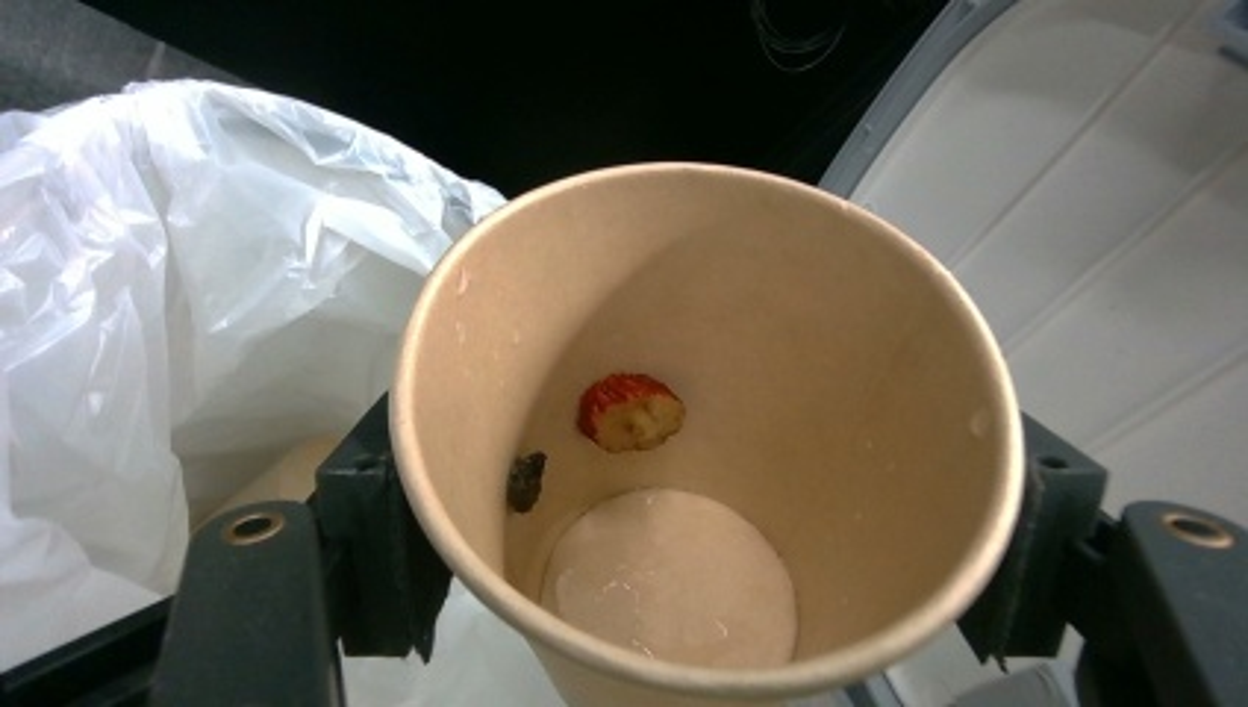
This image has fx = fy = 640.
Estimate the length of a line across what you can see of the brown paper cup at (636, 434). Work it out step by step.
Real size ≈ 6.8 cm
Edge pixels: (392, 434), (1019, 434)
Size in pixels = 1019 - 392 = 627 px
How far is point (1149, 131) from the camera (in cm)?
14.0
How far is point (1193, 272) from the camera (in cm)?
12.7
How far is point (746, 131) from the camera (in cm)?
154.0
